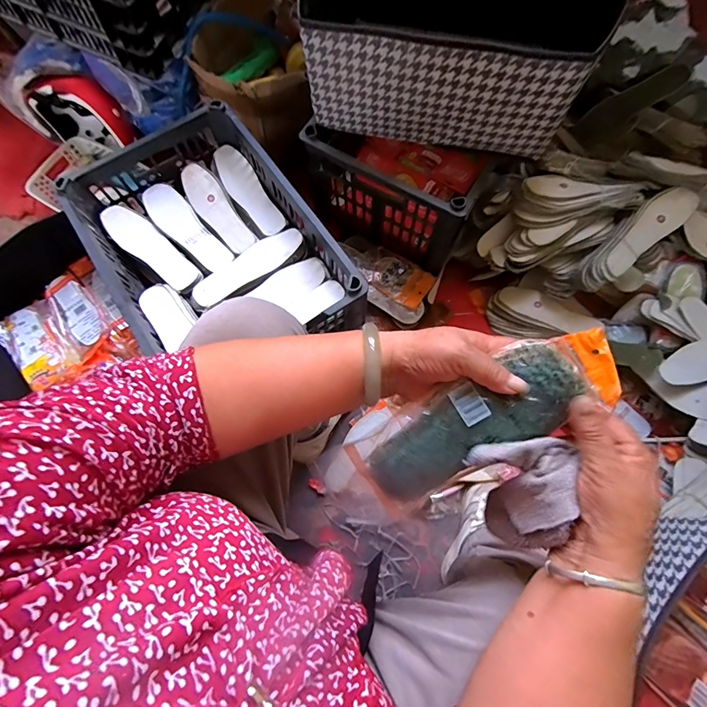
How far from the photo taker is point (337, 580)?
0.295m

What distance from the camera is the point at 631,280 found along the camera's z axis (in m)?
0.818

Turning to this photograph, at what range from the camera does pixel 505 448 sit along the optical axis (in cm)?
30.2

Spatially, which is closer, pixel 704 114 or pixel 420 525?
pixel 420 525

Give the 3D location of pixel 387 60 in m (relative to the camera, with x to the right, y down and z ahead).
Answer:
(0.049, -0.423, 0.556)

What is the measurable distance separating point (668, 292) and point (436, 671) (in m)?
0.813

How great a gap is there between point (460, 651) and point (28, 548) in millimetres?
331

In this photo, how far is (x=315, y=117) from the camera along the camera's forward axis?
68.6cm

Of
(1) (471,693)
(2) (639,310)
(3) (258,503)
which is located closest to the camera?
(1) (471,693)

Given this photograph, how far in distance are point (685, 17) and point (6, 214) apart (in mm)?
1604

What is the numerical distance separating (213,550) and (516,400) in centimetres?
24.7

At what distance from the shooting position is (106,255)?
692 mm

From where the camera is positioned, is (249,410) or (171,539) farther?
(249,410)

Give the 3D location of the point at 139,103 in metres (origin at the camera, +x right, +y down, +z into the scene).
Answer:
(-0.459, -0.536, 0.826)

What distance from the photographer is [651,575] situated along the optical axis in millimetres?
511

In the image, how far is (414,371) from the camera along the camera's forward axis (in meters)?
0.315

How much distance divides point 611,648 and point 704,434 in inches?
24.09

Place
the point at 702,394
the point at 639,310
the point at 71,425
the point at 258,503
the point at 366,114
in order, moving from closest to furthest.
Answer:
the point at 71,425
the point at 258,503
the point at 366,114
the point at 702,394
the point at 639,310

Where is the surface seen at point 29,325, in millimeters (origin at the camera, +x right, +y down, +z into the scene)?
(-713, -62, 847)

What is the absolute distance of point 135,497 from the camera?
25.9 centimetres

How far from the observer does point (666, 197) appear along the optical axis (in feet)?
2.427

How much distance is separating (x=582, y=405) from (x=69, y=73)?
120.8 cm

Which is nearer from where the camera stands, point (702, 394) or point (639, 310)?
point (702, 394)
